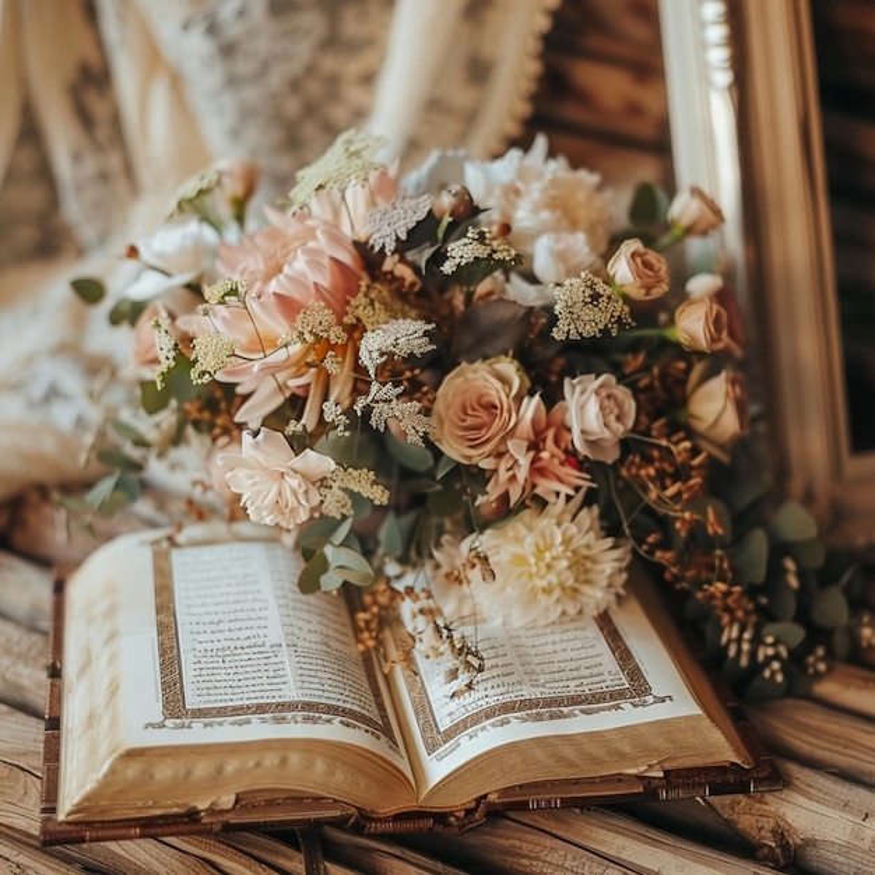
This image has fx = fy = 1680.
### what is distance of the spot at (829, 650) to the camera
847 millimeters

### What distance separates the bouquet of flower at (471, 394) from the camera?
745 millimeters

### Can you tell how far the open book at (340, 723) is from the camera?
732 millimeters

